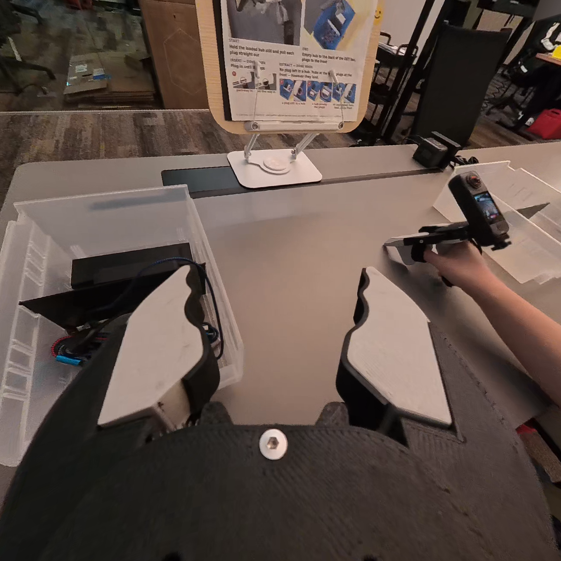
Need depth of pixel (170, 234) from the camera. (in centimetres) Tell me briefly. 42.1 centimeters from the camera.
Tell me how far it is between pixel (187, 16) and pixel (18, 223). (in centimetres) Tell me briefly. Somewhere around 263.6 centimeters.
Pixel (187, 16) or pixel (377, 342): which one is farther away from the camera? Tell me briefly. pixel (187, 16)
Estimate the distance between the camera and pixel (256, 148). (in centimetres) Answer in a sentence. Pixel (256, 148) sits about 211.8 centimeters away.
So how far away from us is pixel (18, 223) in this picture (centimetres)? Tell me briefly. About 29.1 centimeters.
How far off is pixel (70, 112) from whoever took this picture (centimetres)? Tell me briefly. 207.1 centimeters, roughly.
